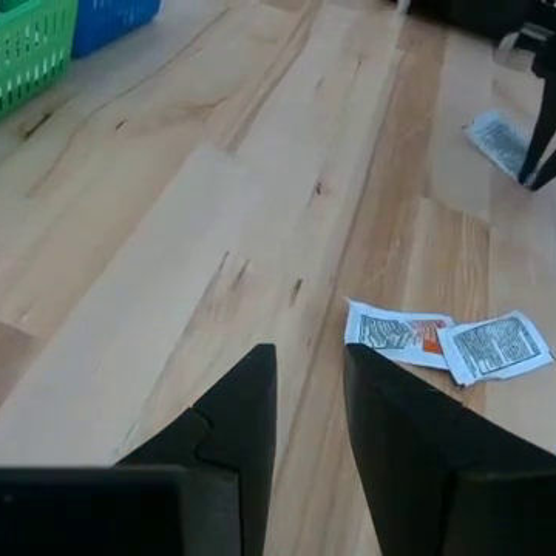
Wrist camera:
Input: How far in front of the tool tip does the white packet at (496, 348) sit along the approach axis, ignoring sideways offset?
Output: Estimated 114 mm.
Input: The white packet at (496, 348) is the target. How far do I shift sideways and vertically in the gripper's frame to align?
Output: In the gripper frame, pointing the fingers straight at the white packet at (496, 348) calls for a shift of 97 mm to the right and 54 mm down.
